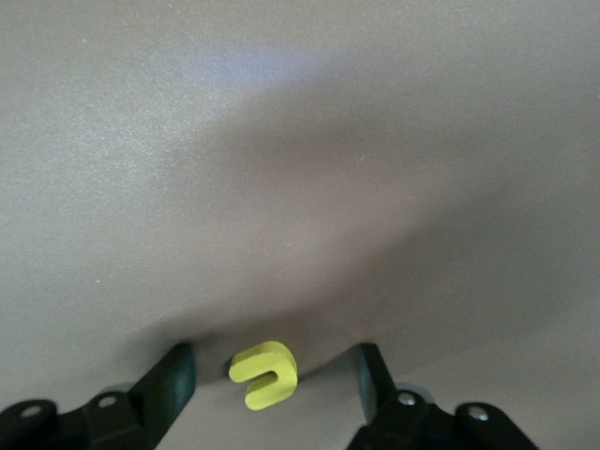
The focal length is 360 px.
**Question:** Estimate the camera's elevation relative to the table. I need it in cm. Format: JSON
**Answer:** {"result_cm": 13.3}

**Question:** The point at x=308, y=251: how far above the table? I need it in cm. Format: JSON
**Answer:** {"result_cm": 0.0}

